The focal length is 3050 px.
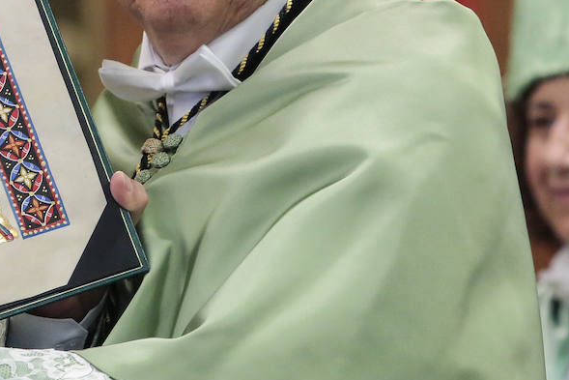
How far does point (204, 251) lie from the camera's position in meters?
3.40

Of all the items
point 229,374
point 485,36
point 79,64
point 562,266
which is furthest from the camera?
point 79,64

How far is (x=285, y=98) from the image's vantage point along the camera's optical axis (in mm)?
3607

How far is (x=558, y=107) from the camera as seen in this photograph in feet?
22.7

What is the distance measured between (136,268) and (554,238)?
4216 mm

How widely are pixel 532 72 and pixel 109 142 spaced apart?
293 centimetres

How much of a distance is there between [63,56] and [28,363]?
472mm

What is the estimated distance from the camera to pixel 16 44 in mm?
3425

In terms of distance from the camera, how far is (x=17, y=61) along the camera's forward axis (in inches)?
135

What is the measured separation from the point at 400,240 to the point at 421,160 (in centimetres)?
15

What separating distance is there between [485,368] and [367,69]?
43cm

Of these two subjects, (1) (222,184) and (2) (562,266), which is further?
(2) (562,266)

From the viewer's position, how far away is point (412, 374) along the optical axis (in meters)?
3.15

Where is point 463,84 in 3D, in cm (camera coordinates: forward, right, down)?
(348, 20, -12)

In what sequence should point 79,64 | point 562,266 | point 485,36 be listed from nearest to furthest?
point 485,36 → point 562,266 → point 79,64

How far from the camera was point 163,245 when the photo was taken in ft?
11.4

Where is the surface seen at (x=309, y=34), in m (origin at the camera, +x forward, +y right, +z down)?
(3.76, 0.03, -0.19)

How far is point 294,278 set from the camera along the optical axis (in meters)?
3.14

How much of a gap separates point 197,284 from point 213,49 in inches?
21.7

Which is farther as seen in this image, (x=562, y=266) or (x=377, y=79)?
(x=562, y=266)

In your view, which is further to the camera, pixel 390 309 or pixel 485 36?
pixel 485 36

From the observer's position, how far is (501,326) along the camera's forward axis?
3.35 m

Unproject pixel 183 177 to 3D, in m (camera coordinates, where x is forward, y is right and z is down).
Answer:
(3.60, -0.12, -0.01)
